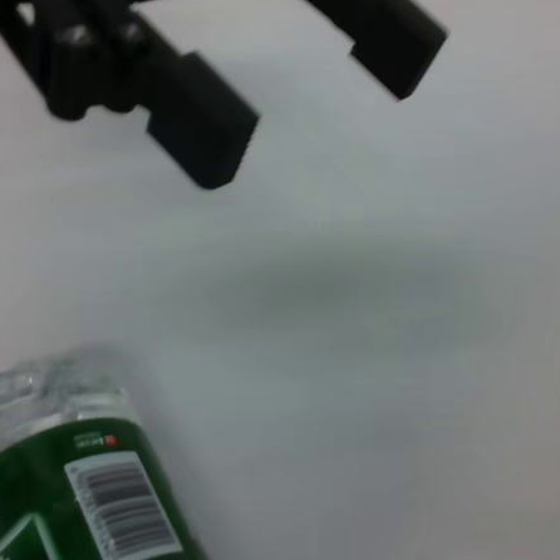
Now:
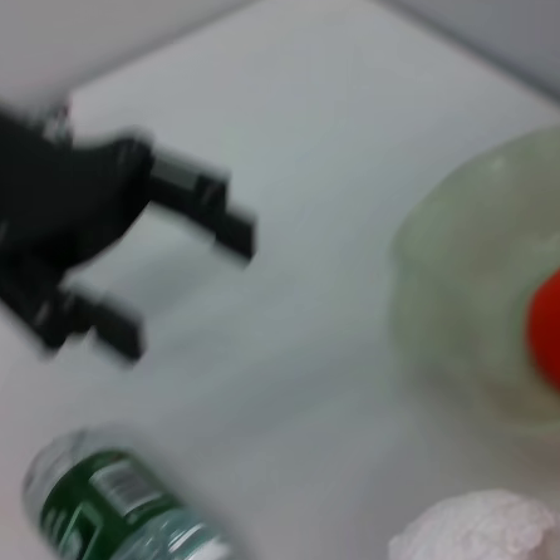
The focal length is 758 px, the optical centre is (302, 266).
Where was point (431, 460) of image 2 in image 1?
out of view
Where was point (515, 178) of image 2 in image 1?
out of view
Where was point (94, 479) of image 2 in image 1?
[70, 473]
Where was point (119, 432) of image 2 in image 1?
[120, 365]
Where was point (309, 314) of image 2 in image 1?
[455, 291]
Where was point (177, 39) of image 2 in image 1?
out of view
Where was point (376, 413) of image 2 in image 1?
[538, 497]
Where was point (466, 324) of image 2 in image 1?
out of view
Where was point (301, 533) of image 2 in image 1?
out of view
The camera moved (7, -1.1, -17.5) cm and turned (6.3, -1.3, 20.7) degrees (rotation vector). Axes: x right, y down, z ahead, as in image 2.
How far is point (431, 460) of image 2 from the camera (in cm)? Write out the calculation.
In image 1: out of view, so can't triangulate
Depth by eye ~ 39.2 cm
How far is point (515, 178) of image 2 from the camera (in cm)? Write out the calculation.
In image 1: out of view, so can't triangulate
Depth by eye ~ 45.7 cm
